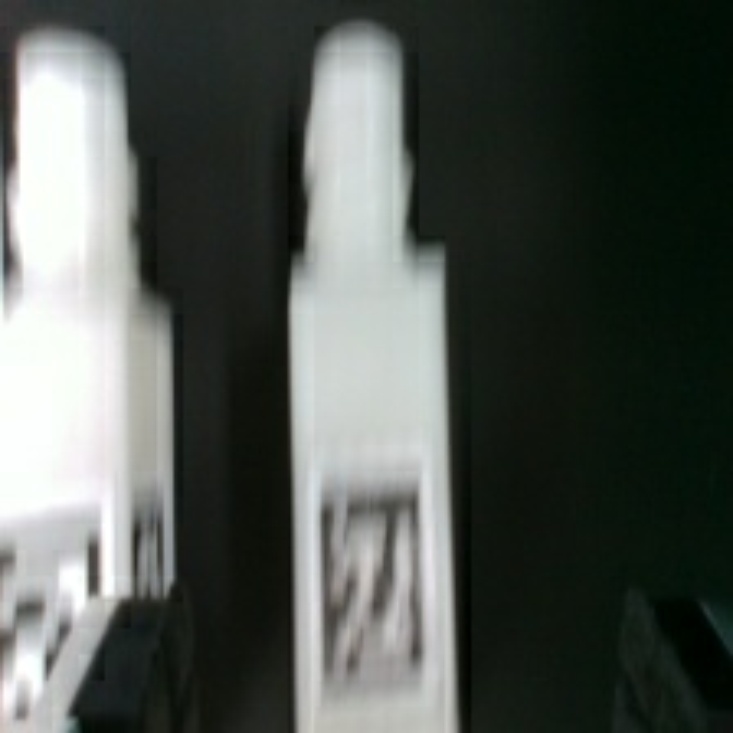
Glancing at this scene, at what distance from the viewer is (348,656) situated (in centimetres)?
9.3

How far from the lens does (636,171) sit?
0.139 metres

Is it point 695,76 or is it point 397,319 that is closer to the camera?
point 397,319

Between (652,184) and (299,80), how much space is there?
0.095m

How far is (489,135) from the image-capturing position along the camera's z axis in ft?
0.440

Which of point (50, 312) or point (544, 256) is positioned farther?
point (544, 256)

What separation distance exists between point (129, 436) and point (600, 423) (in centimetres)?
11.2

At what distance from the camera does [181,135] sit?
4.92 inches

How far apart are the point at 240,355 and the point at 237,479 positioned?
17 millimetres

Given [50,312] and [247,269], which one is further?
[247,269]

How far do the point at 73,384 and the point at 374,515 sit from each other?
55mm

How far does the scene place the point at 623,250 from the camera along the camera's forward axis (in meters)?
0.138

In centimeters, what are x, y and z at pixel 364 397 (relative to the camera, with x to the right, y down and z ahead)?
(-0.1, 0.4, 9.6)

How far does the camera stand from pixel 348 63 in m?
0.106

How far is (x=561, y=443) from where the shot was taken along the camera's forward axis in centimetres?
13.4

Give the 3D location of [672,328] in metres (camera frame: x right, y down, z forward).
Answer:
(0.080, -0.005, 0.139)

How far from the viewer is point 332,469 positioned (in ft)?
0.310

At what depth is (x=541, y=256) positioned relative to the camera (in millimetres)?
135

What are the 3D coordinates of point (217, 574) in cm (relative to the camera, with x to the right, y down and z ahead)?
(-3.6, 2.8, 12.3)

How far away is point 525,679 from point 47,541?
10.7 cm

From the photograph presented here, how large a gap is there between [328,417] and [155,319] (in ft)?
0.146
